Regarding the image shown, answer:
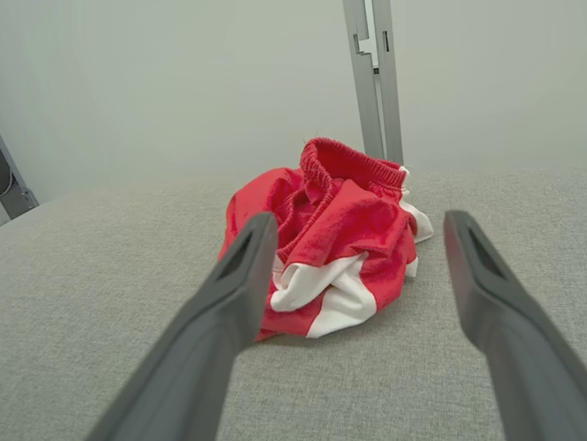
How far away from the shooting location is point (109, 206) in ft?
1.958

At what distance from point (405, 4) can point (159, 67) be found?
532mm

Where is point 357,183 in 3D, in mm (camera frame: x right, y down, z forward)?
(49, -28, 318)

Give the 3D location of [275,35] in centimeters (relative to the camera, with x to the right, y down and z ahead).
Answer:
(-3.5, -35.3, 78.9)

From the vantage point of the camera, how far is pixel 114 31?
905 mm

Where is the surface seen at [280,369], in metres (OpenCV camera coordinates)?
(-0.008, 0.095, 0.279)

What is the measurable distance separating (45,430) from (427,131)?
710 mm

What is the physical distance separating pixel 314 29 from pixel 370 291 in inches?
24.80

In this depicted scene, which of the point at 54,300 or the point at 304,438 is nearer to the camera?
the point at 304,438

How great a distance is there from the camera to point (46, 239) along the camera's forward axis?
0.542m

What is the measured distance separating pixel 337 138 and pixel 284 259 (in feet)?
2.025

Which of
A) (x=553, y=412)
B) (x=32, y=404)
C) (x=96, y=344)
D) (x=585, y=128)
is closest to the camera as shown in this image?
(x=553, y=412)

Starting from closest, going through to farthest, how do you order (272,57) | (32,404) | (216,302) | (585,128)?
(216,302) < (32,404) < (585,128) < (272,57)

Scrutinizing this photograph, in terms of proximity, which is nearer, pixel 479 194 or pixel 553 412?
pixel 553 412

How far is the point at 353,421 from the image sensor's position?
238 millimetres

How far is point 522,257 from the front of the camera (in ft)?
1.014

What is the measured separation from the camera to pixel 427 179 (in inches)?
18.26

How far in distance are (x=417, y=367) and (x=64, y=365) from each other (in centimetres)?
25.7

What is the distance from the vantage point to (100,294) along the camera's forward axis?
40.0 centimetres

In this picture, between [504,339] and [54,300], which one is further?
[54,300]

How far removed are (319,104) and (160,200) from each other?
0.402m

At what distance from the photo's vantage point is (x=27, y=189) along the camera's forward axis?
1.285 m

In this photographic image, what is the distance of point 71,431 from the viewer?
28.7 centimetres
